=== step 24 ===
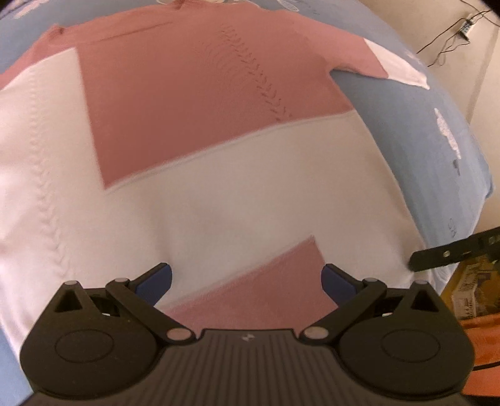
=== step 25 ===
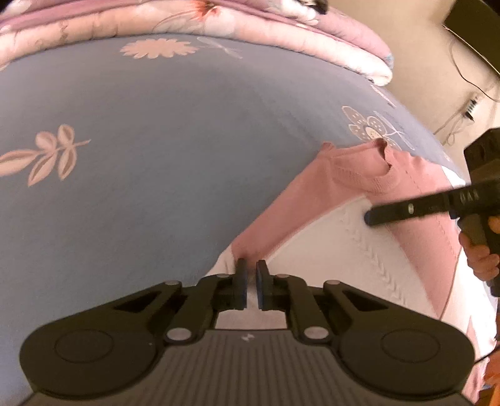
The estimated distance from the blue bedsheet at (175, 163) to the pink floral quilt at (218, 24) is forty-five centimetres.
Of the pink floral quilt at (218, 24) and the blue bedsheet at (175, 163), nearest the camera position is the blue bedsheet.
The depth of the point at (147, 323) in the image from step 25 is six centimetres.
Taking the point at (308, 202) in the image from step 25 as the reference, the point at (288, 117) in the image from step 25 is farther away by ten centimetres.
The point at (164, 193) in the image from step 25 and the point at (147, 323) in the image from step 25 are thirteen centimetres apart.
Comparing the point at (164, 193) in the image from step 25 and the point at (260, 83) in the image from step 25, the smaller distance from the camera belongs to the point at (164, 193) in the image from step 25.
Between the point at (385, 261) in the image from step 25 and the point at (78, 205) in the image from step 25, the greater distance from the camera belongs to the point at (385, 261) in the image from step 25.
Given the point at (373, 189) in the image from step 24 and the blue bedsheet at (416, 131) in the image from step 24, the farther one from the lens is the blue bedsheet at (416, 131) in the image from step 24.
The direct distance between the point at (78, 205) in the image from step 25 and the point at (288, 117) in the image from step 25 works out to twenty-eight centimetres.
